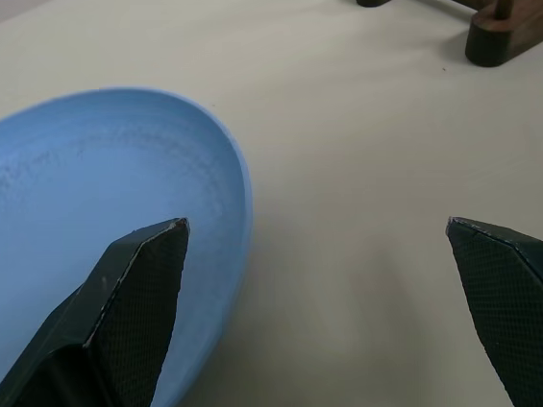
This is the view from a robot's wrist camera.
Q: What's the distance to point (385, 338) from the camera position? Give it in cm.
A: 11.8 cm
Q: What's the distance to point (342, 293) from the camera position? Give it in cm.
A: 13.3 cm
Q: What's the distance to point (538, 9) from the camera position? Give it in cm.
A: 18.9 cm
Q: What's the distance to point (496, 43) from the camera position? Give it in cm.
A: 18.9 cm
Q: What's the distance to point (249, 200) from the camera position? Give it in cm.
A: 13.6 cm
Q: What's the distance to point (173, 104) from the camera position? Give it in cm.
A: 19.2 cm
